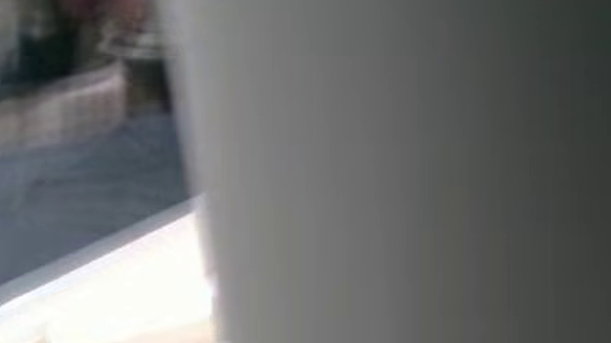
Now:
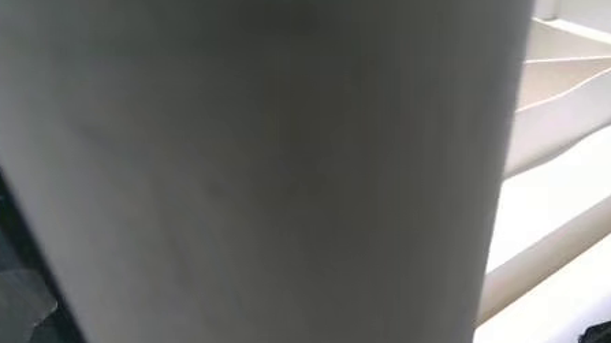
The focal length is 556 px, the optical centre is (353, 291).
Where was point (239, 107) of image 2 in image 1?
out of view
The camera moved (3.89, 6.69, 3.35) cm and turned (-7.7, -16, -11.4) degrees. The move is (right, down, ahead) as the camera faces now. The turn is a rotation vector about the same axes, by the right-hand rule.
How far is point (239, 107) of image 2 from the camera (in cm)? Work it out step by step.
In image 1: out of view, so can't triangulate
Depth ~ 3.8 cm
